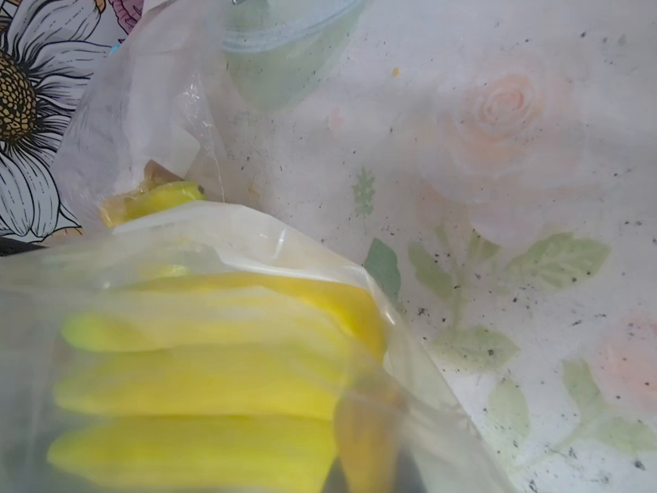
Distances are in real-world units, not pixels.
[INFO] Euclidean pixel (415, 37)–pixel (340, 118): 7.9 cm.
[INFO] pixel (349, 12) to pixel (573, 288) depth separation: 11.6 cm.
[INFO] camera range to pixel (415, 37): 26.1 cm.
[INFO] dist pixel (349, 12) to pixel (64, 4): 41.9 cm.
